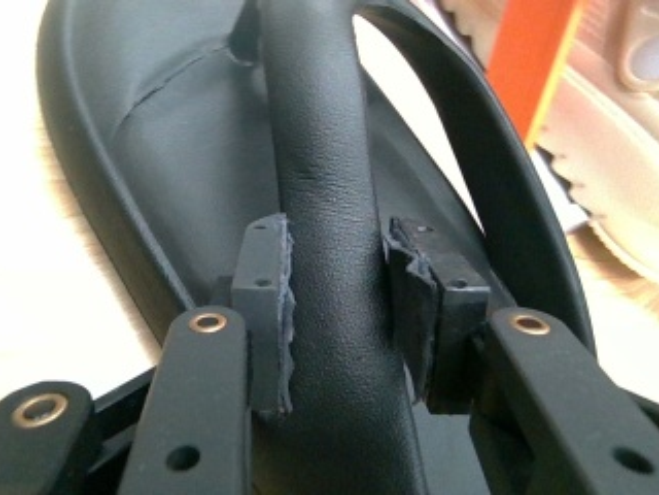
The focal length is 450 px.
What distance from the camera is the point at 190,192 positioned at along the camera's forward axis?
0.442ft

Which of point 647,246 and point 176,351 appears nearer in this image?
point 176,351

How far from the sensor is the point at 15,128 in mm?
129

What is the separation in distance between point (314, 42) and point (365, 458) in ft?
0.311

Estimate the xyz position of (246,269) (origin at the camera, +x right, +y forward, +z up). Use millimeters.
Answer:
(-15, 80, -4)

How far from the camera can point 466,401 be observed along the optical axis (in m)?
0.083

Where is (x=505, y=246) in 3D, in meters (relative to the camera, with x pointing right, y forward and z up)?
(0.068, 0.181, 0.000)

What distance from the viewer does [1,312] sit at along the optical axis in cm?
10.9

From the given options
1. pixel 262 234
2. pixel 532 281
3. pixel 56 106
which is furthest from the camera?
pixel 532 281

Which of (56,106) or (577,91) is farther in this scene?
(577,91)

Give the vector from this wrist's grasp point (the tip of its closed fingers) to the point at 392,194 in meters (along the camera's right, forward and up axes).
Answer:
(0.024, 0.070, 0.023)

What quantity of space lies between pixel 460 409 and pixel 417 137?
14.0 cm

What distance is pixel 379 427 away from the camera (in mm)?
93

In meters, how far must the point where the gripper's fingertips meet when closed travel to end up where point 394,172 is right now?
0.085

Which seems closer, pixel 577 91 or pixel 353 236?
pixel 353 236

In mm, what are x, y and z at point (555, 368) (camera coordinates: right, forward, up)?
(31, 64, -17)

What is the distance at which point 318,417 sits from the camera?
9.3 centimetres

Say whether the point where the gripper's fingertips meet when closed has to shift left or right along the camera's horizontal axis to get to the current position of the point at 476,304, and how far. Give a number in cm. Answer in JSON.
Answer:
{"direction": "right", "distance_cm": 2.4}

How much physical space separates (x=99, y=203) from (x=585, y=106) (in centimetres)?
19.6

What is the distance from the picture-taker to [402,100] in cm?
20.9

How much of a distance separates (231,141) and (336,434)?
10.1 centimetres

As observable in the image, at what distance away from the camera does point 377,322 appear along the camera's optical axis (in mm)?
97

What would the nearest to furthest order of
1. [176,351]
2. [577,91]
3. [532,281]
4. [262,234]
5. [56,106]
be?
[176,351]
[262,234]
[56,106]
[532,281]
[577,91]

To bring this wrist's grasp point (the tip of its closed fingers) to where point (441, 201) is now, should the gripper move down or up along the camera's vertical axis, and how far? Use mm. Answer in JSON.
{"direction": "up", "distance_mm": 21}

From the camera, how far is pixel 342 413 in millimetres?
93

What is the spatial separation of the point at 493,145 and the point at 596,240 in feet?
0.301
